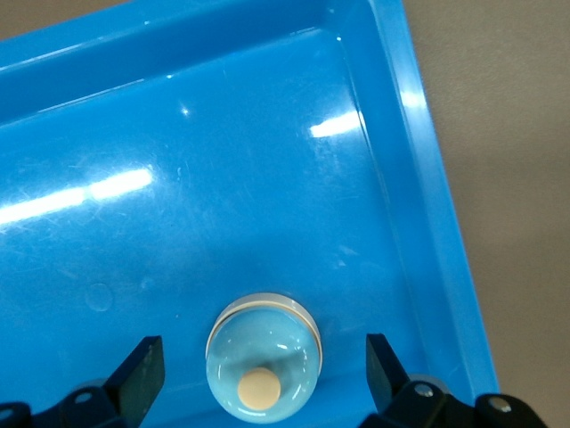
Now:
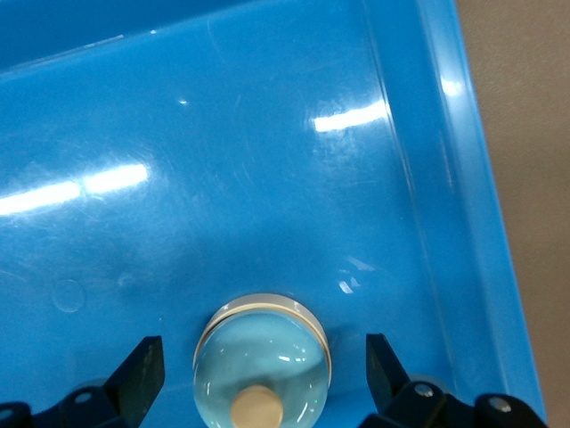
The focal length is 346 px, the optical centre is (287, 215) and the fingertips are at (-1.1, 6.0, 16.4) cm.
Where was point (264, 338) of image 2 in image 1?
[265, 329]
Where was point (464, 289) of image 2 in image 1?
[431, 286]
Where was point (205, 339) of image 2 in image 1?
[215, 331]
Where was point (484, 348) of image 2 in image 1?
[449, 335]
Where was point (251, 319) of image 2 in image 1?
[254, 315]
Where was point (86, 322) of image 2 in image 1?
[115, 319]
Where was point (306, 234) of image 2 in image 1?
[300, 240]
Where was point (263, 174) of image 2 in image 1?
[261, 191]
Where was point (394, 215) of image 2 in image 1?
[371, 215]
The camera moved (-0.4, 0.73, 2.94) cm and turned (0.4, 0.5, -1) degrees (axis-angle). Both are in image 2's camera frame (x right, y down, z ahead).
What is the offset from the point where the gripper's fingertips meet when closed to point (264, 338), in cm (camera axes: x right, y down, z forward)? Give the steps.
Same point in image 1: (265, 329)
Lens distortion: small
Corrected for the turn = (265, 329) rotated by (-0.4, -0.5, 1) degrees = (260, 331)
Shift in y = 331 − 338 = -7 px, too small to triangulate
Estimated depth ≈ 14.0 cm
Right of the camera = (x − centre x) × depth / focal length = (264 − 287) × 14.0 / 346 = -0.9 cm
Down from the camera = (y − centre y) × depth / focal length = (338 − 215) × 14.0 / 346 = 5.0 cm
From the fingertips = (right, down, depth) − fingertips = (-0.9, 5.0, 14.0) − (-1.1, 6.0, 16.4) = (0.2, -1.0, -2.4) cm
Would closing now pinch that exact spot? maybe
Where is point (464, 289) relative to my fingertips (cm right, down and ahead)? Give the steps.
Same point in image 1: (431, 286)
Lens distortion: small
Corrected for the turn = (431, 286) rotated by (-0.4, -0.5, 1) degrees = (426, 291)
Shift in x = 426 − 464 = -38 px
Pixels from centre = 426 − 287 = 139 px
Depth = (focal length × move right − pixels from centre × move ahead) / shift = (346 × (-0.4) − 139 × 2.94) / (-38) = (-138.4 − 408.66) / (-38) = -547.06 / (-38) = 14.4 cm
Right of the camera = (x − centre x) × depth / focal length = (464 − 287) × 14.4 / 346 = 7.4 cm
Down from the camera = (y − centre y) × depth / focal length = (289 − 215) × 14.4 / 346 = 3.1 cm
From the fingertips = (right, down, depth) − fingertips = (7.4, 3.1, 14.4) − (-1.1, 6.0, 16.4) = (8.5, -2.9, -2.0) cm
Would closing now pinch that exact spot? no
